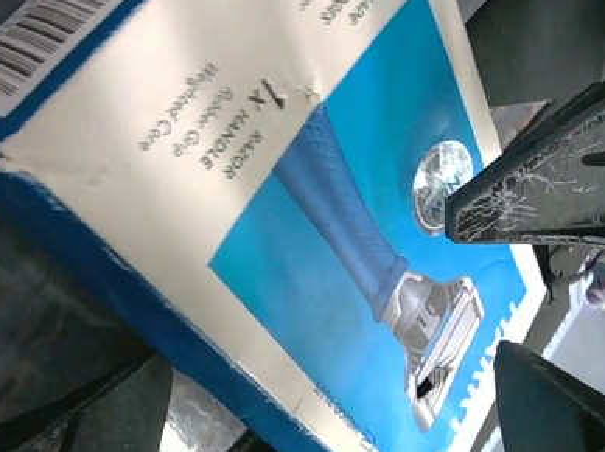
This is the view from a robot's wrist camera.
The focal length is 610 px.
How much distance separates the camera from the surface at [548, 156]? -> 0.139 m
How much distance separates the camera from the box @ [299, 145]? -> 0.131 m
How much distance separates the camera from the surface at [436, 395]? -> 0.189 m
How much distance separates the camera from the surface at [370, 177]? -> 0.150 m
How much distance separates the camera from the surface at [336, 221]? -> 0.143 m
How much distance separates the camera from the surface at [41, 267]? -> 0.129 m
